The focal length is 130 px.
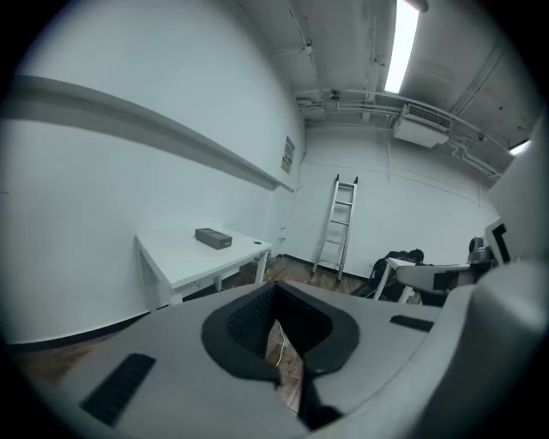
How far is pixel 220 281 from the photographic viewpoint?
141.8 centimetres

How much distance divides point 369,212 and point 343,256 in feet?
3.20

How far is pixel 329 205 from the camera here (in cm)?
244.7

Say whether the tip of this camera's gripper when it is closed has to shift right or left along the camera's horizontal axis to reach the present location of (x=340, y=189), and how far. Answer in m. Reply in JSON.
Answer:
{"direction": "right", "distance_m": 1.271}

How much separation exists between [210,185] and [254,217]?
850mm

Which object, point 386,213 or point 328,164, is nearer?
point 386,213

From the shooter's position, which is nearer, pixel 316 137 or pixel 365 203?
pixel 365 203

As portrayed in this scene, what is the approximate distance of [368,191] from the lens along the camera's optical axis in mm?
2103

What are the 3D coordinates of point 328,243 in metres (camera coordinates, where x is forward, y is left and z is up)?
(2.427, -1.069, -0.450)

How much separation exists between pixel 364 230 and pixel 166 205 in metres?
2.82

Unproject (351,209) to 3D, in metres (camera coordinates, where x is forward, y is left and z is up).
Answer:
(2.093, -1.352, 0.191)

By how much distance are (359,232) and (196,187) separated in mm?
2604

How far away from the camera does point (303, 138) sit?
2.45m

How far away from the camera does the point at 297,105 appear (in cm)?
192.6

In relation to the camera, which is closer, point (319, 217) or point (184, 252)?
point (184, 252)

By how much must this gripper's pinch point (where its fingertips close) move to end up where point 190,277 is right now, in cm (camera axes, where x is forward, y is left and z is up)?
(31.4, 33.2, -16.7)

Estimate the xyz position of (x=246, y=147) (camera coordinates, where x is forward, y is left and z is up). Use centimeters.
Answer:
(115.9, 27.8, 72.4)

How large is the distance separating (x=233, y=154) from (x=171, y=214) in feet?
2.45

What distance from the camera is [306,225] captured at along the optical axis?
2626mm

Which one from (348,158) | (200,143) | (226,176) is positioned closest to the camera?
(200,143)

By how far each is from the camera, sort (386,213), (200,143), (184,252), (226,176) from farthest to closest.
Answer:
(386,213), (226,176), (200,143), (184,252)

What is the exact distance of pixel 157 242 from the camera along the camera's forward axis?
0.58 m

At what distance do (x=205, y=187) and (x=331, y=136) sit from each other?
105.87 inches

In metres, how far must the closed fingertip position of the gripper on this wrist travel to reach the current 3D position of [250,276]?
1.83

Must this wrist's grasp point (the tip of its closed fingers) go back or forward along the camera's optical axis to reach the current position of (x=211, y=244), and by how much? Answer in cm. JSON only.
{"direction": "forward", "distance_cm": 64.5}

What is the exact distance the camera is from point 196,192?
38.54 inches

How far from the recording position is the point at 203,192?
104.3 centimetres
